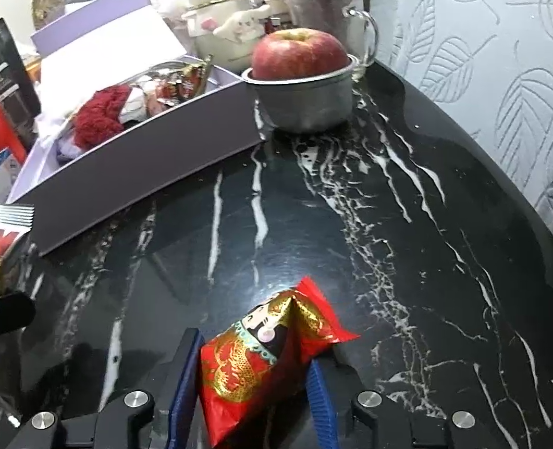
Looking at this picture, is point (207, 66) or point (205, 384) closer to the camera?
point (205, 384)

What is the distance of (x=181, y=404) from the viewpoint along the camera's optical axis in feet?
0.244

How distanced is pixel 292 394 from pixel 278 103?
202mm

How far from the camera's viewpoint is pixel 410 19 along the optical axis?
402 mm

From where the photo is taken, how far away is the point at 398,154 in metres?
0.223

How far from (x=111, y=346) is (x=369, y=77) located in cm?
37.1

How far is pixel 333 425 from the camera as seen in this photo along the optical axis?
69mm

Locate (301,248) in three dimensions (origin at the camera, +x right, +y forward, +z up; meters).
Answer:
(0.014, 0.176, -0.013)

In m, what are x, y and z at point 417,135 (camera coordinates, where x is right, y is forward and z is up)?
(0.115, 0.238, 0.074)

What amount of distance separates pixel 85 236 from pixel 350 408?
0.237 metres

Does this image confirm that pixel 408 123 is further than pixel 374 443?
Yes

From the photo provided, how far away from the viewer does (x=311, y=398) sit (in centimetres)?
9.1

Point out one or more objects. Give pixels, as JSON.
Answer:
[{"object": "leaf-patterned chair", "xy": [520, 79]}]

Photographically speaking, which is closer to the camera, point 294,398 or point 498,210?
point 294,398

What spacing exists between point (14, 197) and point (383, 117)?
0.330 metres

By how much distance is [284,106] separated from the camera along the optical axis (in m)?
0.235

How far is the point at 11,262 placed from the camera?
0.114 m

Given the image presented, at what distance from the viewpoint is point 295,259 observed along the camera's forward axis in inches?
6.76
